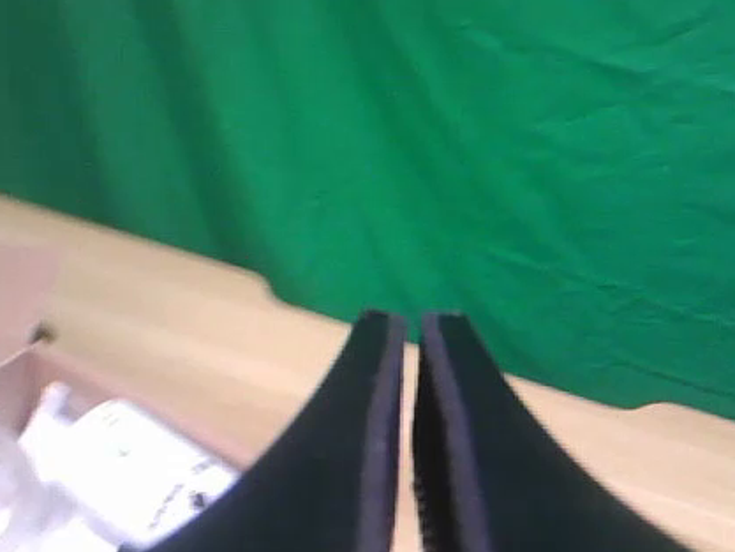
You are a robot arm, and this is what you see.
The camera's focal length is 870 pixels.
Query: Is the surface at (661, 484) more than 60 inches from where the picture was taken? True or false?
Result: False
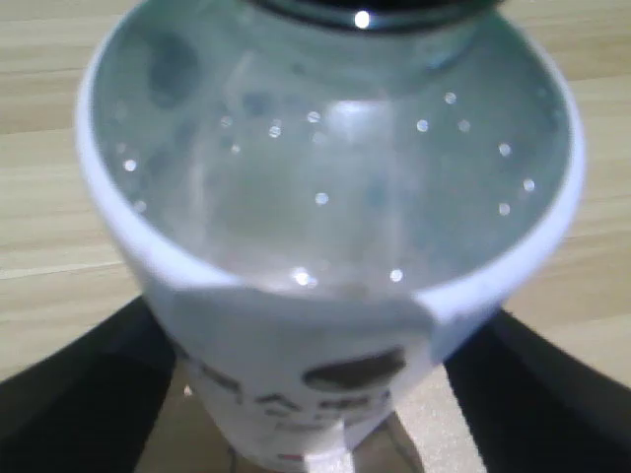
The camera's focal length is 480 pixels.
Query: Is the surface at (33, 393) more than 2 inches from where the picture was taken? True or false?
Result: True
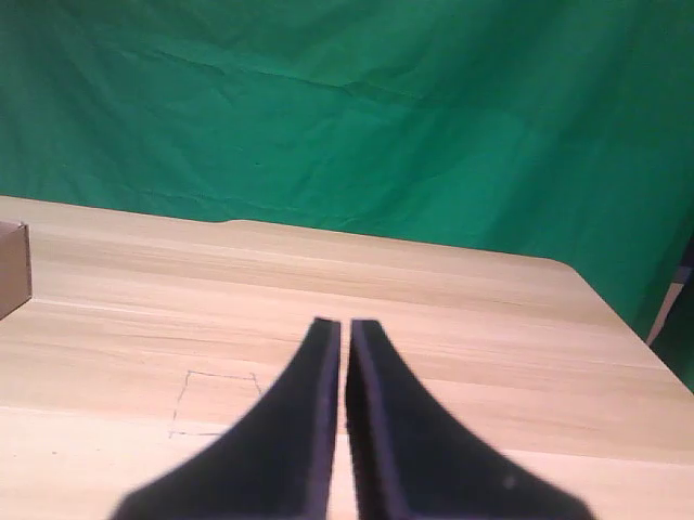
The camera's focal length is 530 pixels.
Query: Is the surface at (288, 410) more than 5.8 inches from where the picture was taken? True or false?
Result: False
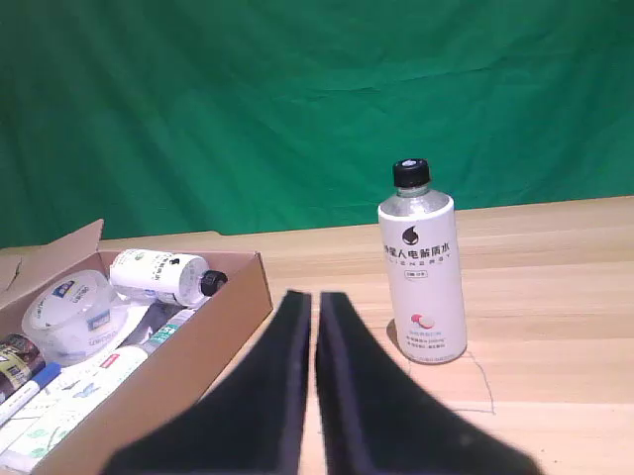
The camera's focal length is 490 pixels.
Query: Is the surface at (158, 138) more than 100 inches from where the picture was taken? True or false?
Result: False
